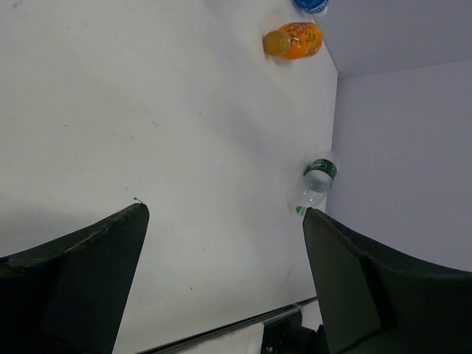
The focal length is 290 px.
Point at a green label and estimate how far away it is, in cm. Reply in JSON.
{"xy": [323, 165], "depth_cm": 68.9}
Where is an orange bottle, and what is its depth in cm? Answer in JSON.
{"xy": [297, 40], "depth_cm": 50.5}
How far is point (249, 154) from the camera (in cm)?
47.8
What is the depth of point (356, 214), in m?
0.850
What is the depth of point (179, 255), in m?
0.347
